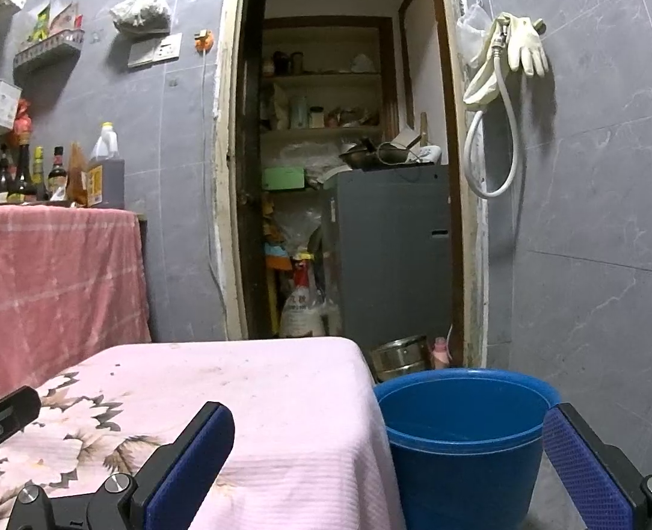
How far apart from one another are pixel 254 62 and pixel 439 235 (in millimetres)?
1324

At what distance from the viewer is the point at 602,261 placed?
0.628m

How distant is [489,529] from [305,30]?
2661 mm

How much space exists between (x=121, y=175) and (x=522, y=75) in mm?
1115

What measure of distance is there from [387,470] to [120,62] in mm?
1246

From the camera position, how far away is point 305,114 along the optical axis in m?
2.226

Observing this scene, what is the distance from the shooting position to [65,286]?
539 mm

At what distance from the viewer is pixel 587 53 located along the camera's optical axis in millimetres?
570

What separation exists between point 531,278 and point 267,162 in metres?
1.697

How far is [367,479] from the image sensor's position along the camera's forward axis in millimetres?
256

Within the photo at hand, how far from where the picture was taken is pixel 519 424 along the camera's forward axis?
464mm

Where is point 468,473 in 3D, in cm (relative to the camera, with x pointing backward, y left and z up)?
(-32.6, -14.5, -22.1)

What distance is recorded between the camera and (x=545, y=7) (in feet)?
2.196

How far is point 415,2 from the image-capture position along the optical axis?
171.2cm

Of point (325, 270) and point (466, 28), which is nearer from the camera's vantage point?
point (466, 28)

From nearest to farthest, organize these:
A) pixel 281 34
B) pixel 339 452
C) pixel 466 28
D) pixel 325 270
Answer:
pixel 339 452 → pixel 466 28 → pixel 325 270 → pixel 281 34

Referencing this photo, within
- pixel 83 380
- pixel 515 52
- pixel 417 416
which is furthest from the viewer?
pixel 515 52

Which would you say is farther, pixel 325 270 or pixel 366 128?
pixel 366 128

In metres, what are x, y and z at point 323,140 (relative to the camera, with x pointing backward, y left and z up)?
(-2.225, 0.033, 0.776)

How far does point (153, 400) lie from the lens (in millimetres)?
363

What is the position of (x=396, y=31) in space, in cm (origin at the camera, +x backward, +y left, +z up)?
(-208.3, -39.8, 156.7)

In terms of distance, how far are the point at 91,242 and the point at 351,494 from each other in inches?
26.77

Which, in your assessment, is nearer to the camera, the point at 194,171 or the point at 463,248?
the point at 194,171
